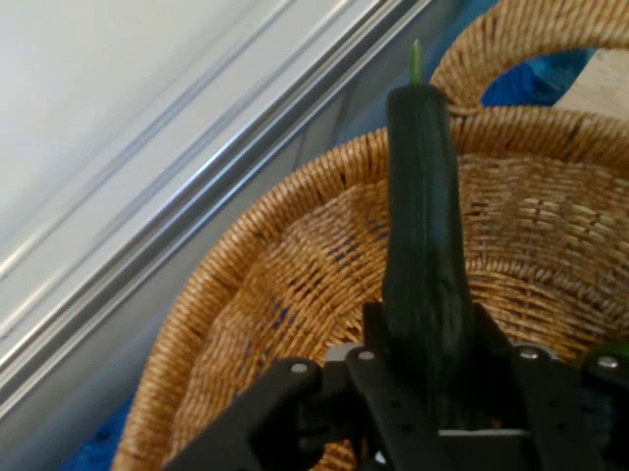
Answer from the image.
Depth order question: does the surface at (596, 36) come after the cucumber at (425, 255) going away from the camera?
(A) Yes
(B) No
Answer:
(A)
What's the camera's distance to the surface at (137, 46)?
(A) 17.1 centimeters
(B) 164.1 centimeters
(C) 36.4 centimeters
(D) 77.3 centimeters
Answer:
(C)
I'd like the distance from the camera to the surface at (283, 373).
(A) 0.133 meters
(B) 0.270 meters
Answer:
(A)
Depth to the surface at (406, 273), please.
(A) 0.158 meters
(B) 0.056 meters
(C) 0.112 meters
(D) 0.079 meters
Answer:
(A)
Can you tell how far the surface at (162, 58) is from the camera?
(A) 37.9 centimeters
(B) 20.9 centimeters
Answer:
(A)
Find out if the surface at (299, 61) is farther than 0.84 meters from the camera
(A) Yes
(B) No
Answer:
(B)
